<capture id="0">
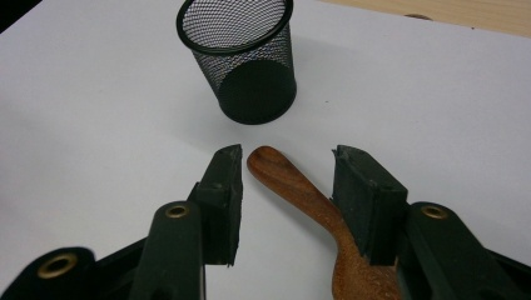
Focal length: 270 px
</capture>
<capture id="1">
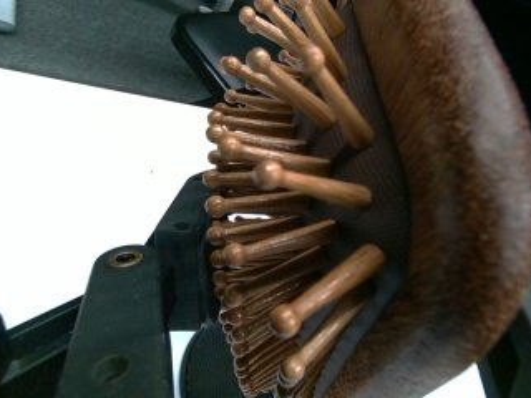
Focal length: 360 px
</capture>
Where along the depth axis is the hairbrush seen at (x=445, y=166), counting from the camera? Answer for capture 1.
I'd say 5 cm.

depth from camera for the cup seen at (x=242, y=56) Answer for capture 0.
Close to 19 cm.

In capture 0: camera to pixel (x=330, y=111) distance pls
Maybe 26 cm.

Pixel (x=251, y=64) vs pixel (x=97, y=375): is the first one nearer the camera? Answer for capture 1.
nope

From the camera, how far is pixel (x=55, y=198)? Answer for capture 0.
About 27 cm from the camera.

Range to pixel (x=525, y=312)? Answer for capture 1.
I'd estimate 6 cm.

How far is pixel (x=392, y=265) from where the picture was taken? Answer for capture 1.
It's roughly 6 cm from the lens.

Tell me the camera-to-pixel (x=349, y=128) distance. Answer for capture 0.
The camera is 25 cm from pixel (x=349, y=128).

